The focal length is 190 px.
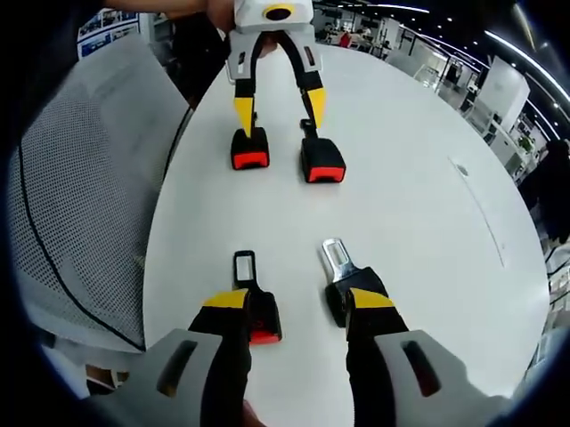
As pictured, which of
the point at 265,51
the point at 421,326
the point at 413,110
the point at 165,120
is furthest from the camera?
the point at 413,110

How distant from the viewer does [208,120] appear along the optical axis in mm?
315

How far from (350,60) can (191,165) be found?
1010 mm

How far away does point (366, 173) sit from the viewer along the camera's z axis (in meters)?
0.270

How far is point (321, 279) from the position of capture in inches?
7.01

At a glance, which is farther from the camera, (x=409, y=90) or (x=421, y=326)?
(x=409, y=90)

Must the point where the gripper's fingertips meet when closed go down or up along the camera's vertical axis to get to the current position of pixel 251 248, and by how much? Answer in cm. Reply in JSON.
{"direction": "up", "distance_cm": 2.5}

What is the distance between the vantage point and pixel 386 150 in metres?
0.313

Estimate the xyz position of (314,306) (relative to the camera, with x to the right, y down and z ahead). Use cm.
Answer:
(2.2, 8.9, 16.3)

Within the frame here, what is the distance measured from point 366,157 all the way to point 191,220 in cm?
28.0

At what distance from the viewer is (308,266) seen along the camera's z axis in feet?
0.606

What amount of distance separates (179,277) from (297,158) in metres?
0.219

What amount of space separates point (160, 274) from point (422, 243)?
1.064ft

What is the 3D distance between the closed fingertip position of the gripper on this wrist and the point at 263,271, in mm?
60

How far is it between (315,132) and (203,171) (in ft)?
0.613

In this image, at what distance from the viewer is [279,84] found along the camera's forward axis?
43.1 cm

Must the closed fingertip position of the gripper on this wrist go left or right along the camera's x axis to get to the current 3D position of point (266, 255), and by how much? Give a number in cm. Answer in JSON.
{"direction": "left", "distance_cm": 2.9}

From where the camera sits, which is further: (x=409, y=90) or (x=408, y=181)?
(x=409, y=90)

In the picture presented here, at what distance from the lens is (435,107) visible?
57.6 cm

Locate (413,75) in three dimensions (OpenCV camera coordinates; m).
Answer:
(0.850, -0.957, 0.834)

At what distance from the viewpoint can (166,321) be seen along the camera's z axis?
0.440 feet

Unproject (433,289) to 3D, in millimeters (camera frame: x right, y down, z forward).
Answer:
(181, 98, 176)

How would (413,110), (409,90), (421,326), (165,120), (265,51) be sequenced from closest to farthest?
(421,326), (265,51), (165,120), (413,110), (409,90)

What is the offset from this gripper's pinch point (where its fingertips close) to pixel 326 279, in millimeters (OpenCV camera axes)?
(31, 5, 53)

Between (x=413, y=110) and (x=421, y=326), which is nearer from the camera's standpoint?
(x=421, y=326)

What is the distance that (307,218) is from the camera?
215mm

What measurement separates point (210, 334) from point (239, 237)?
135mm
